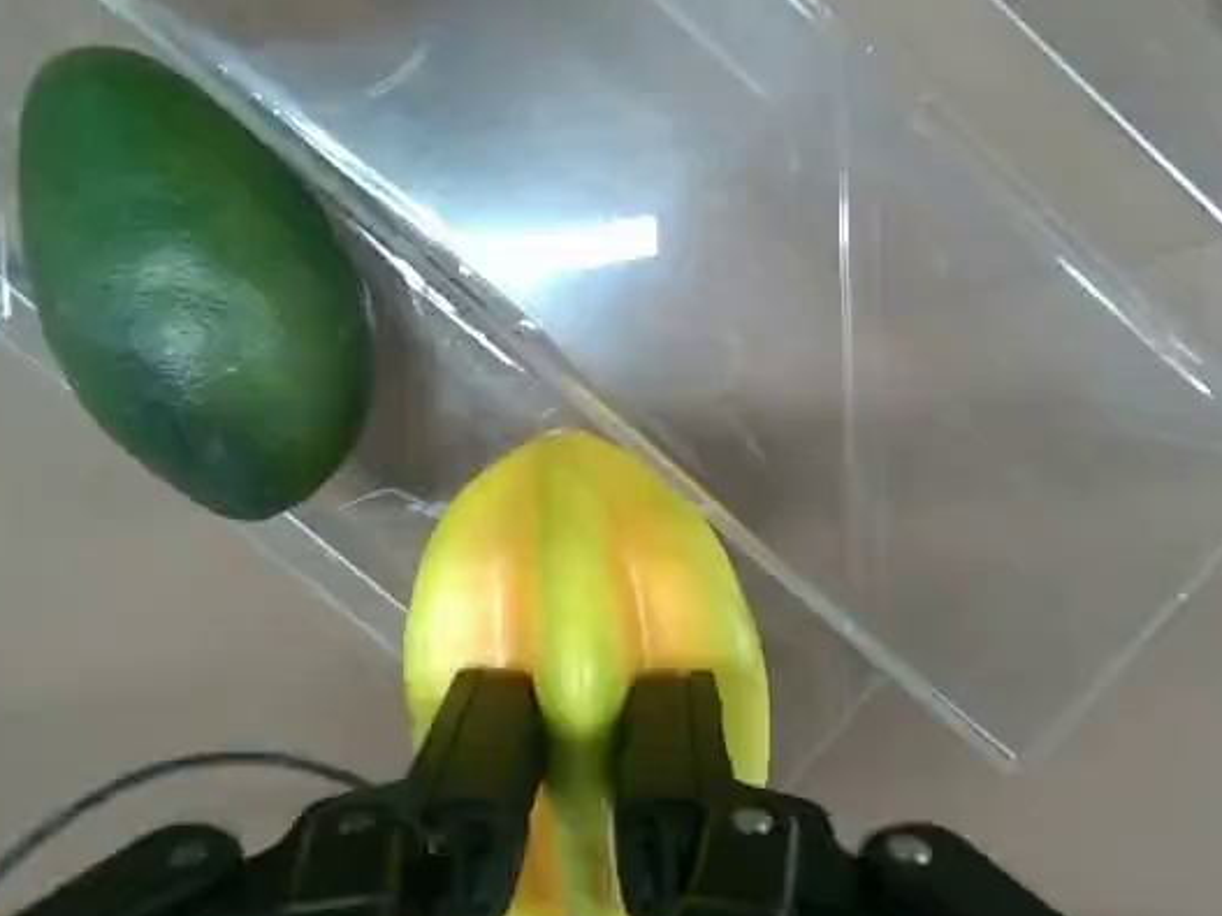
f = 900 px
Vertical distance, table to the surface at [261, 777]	0.000 meters
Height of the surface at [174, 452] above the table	0.079 meters
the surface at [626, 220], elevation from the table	0.000 meters
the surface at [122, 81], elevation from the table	0.068 meters
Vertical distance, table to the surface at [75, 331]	0.081 meters
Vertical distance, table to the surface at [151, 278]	0.085 meters
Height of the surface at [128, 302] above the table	0.085 meters
